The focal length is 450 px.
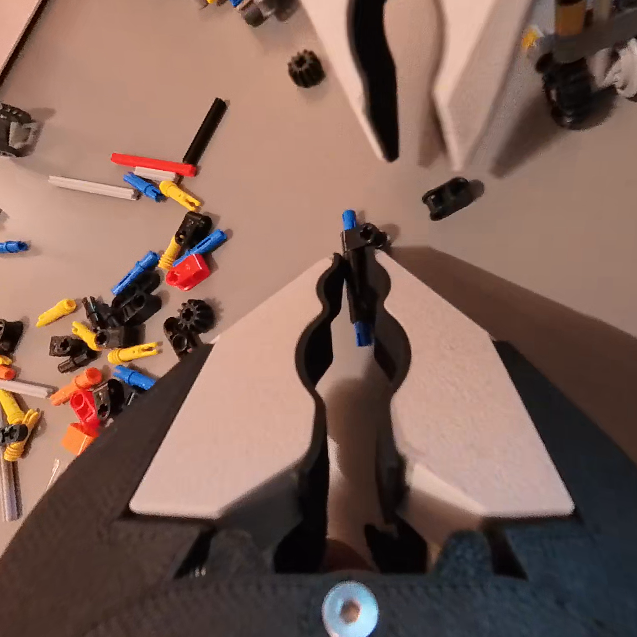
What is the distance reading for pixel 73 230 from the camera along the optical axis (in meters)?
0.21

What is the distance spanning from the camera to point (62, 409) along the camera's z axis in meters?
0.20

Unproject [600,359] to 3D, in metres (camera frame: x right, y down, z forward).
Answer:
(0.080, 0.011, 0.119)

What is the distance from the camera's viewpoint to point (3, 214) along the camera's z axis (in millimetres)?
239

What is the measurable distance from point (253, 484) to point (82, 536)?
0.02 metres

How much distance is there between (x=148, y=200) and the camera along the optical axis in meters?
0.20

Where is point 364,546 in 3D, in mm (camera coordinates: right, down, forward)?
(15, 69, 137)

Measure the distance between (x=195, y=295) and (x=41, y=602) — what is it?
0.429 feet

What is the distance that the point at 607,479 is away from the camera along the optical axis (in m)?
0.07

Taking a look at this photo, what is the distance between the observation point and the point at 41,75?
0.25 m

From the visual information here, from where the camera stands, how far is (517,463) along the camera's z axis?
68mm

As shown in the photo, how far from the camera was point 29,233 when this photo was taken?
0.23 m

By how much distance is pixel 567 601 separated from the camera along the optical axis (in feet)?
0.17

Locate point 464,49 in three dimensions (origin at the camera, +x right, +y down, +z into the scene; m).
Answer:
(0.034, -0.061, 0.096)

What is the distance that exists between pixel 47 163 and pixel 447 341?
0.23 meters
